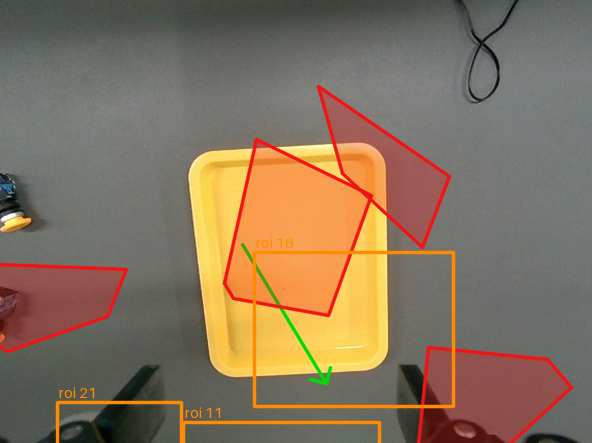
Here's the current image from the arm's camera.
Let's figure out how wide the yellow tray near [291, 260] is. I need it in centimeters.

About 26.5 centimeters

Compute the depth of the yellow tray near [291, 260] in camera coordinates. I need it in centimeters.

About 58.6 centimeters

